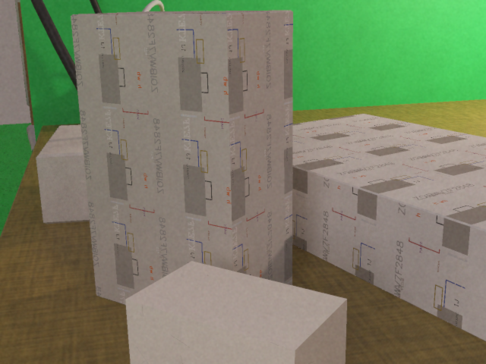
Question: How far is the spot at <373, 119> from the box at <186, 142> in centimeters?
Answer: 31.5

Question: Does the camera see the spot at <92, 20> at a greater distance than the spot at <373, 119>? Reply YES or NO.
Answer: NO.

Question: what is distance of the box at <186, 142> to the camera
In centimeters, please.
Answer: 30.4

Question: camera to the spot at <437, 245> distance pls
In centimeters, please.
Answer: 32.9

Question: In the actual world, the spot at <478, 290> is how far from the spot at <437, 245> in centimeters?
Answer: 3.1

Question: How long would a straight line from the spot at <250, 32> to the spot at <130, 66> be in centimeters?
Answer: 6.3

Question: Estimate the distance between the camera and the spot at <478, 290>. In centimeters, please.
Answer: 31.1

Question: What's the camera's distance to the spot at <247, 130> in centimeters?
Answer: 30.1

